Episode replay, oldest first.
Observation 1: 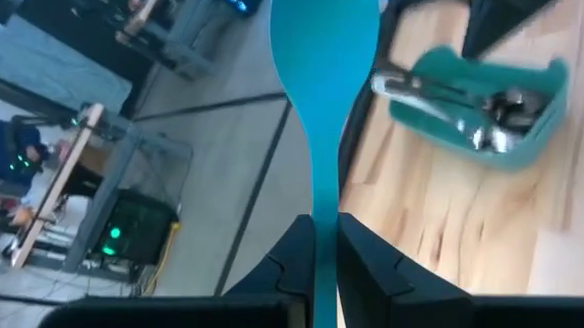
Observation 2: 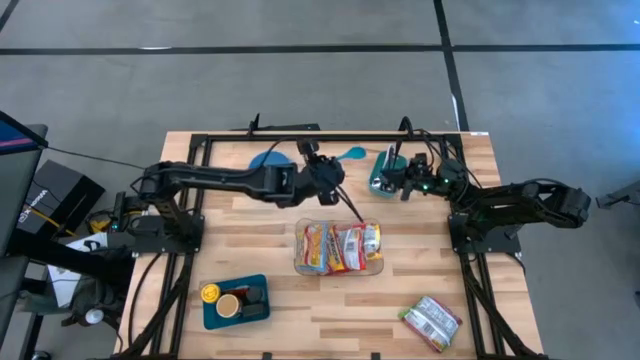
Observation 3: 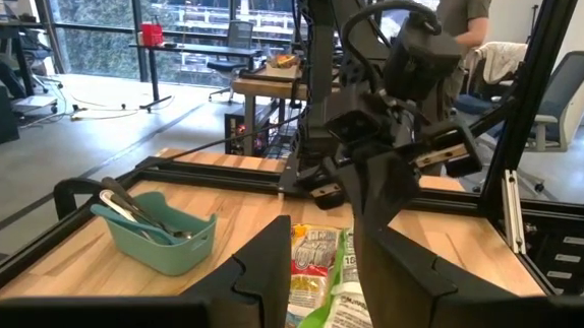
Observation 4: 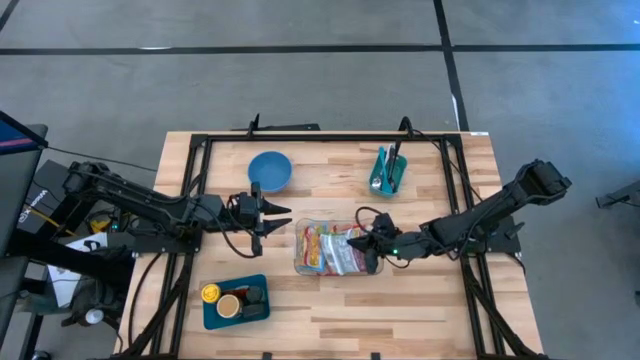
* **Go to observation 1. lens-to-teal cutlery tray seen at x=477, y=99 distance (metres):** 0.348
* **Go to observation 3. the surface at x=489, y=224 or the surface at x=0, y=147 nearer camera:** surface at x=489, y=224
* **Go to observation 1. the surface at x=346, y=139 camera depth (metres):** 0.473
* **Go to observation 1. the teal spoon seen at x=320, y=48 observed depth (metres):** 0.107
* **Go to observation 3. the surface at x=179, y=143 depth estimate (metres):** 3.215
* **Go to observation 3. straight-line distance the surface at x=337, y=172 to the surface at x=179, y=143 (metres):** 3.104
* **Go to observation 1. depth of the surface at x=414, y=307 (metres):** 0.048
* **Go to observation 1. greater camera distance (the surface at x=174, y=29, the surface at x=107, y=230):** surface at x=174, y=29
